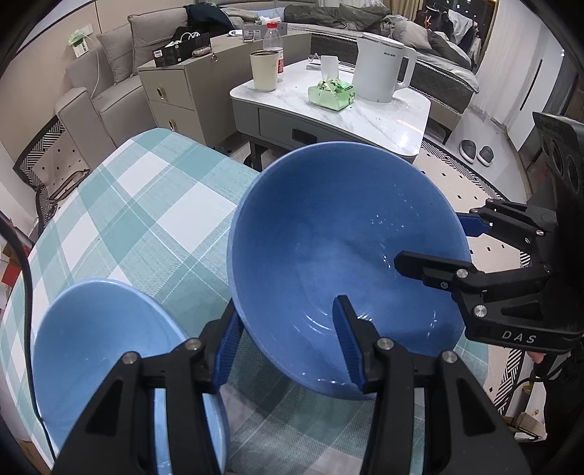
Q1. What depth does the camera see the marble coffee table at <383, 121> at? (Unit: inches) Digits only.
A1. 20.5

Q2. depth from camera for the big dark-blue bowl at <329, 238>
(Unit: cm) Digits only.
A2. 18.9

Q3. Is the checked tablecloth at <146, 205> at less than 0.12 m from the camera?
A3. No.

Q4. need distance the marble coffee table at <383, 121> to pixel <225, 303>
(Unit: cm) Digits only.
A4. 60.5

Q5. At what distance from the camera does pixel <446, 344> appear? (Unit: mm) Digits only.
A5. 116

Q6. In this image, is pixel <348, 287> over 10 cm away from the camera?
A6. Yes.

